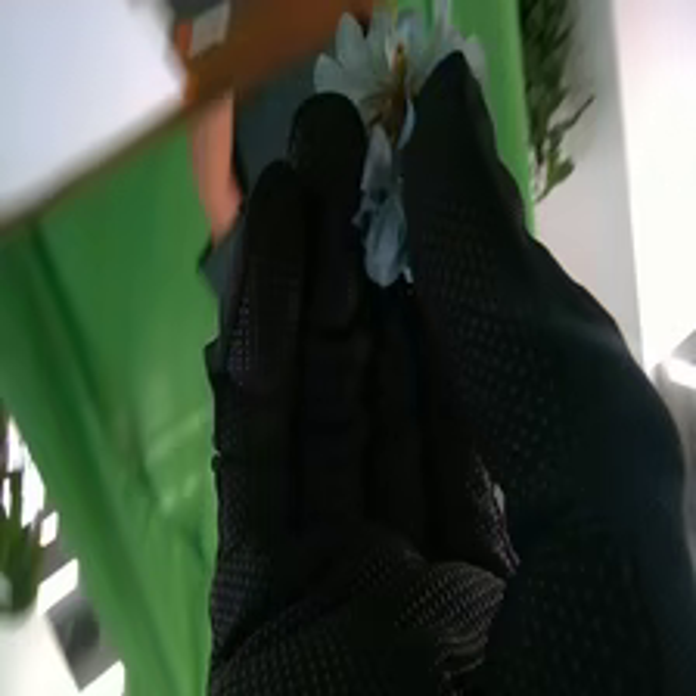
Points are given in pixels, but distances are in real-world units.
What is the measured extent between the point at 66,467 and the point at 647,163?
3.288 meters

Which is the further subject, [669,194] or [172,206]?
[669,194]

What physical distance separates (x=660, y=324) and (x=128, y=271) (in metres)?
3.190

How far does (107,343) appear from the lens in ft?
3.790

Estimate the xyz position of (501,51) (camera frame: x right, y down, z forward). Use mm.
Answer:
(581, -639, 1344)

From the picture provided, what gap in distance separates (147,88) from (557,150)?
3.306 metres

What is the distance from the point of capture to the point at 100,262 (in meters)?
1.132

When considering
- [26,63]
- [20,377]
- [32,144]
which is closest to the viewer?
[26,63]

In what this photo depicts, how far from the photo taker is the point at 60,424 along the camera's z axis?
1136 mm

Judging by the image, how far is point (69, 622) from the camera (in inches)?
116.40

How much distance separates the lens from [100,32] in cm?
17.9

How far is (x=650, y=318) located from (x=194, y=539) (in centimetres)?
296.2

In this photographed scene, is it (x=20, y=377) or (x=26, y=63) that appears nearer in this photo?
(x=26, y=63)

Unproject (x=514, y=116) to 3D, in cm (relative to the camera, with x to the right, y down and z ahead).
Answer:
(65.5, -51.9, 140.2)

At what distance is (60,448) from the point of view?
114.3 cm

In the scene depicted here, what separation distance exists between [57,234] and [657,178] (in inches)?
128.34

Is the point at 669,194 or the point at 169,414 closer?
the point at 169,414

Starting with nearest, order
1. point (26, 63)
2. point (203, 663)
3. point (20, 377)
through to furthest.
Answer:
point (26, 63), point (20, 377), point (203, 663)

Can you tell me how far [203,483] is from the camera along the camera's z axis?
1292 millimetres

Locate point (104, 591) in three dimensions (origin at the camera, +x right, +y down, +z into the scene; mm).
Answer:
(-874, 490, 1230)

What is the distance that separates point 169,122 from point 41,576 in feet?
8.818

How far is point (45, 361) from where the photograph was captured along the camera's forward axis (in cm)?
110.9

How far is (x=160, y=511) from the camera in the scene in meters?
1.255
